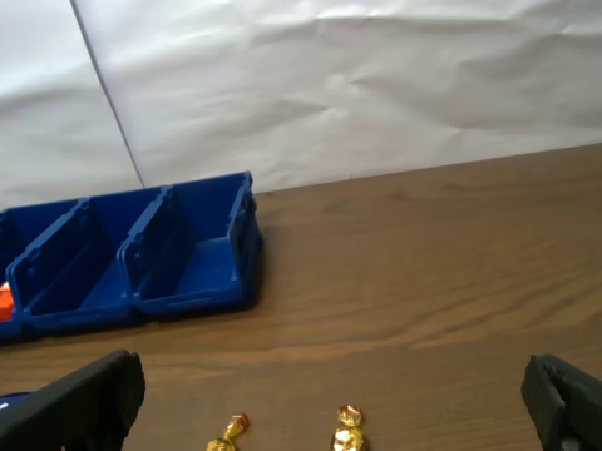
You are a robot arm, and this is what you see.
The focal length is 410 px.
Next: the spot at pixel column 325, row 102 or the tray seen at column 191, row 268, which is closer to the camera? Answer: tray seen at column 191, row 268
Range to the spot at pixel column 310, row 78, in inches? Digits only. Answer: 21.1
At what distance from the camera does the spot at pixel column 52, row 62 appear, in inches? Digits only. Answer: 21.4
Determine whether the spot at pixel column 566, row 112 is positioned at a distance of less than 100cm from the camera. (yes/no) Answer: yes
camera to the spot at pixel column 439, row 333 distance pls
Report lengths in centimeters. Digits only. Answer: 32.1
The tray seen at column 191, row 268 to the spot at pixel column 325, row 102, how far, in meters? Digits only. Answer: 0.276
